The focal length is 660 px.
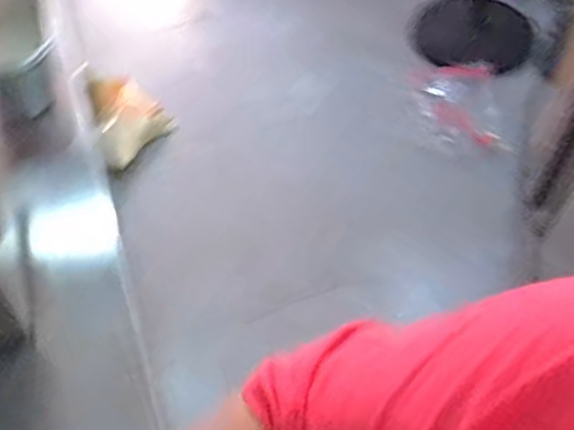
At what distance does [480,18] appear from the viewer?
6.690 ft

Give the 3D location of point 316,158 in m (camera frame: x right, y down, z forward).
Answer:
(0.079, -0.152, 1.777)

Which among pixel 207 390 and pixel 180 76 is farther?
pixel 180 76

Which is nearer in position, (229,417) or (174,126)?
(229,417)

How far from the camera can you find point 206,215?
1693mm

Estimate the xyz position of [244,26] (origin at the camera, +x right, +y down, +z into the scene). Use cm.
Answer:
(-13.1, -57.6, 200.3)

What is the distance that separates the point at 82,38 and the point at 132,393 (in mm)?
1342

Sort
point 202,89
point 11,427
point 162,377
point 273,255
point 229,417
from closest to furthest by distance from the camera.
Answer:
point 229,417 → point 11,427 → point 162,377 → point 273,255 → point 202,89

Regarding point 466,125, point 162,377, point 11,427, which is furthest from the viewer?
point 466,125

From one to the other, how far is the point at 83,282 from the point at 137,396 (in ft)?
0.476

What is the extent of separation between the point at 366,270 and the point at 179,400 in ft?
1.954

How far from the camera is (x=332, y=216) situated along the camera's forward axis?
1.716 m

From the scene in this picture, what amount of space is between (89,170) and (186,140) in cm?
108.2

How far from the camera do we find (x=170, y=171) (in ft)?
5.966

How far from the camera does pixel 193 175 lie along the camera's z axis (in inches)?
72.48

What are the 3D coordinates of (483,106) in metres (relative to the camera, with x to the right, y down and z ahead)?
(0.523, -0.292, 1.805)

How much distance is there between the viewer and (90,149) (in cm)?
86.0

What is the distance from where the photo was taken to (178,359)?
1.328 m

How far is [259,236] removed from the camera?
161.3cm

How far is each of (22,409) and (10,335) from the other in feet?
0.276

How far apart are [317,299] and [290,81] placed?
0.757 meters

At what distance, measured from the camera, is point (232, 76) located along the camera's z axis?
6.636 feet
